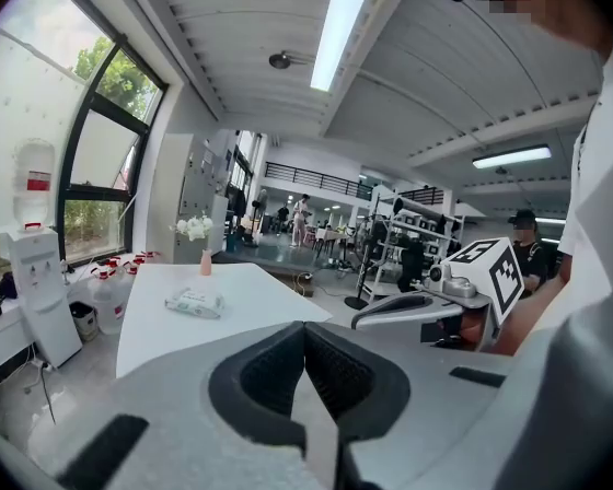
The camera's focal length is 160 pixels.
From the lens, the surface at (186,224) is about 67 cm away.
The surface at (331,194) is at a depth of 463 cm.
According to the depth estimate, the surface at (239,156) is 417 cm from the camera.
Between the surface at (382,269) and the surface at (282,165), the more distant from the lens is the surface at (282,165).
